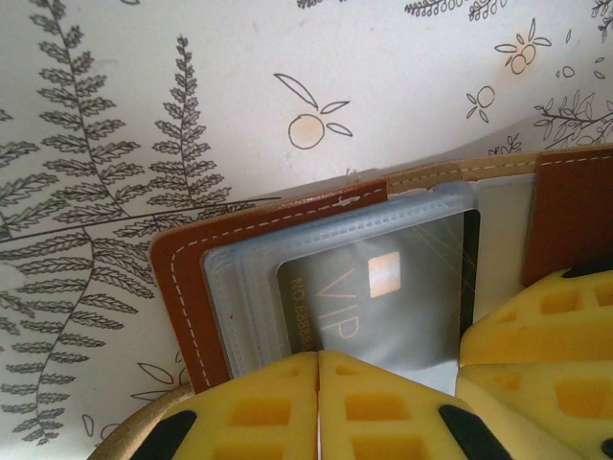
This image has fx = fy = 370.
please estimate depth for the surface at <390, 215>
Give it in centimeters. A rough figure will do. 9 centimeters
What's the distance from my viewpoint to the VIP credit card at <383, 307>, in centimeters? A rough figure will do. 10 centimeters
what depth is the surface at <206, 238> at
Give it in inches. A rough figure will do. 3 inches
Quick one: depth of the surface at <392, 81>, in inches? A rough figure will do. 3 inches
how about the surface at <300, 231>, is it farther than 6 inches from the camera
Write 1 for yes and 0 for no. 0
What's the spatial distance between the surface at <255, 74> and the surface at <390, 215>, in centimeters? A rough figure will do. 4 centimeters
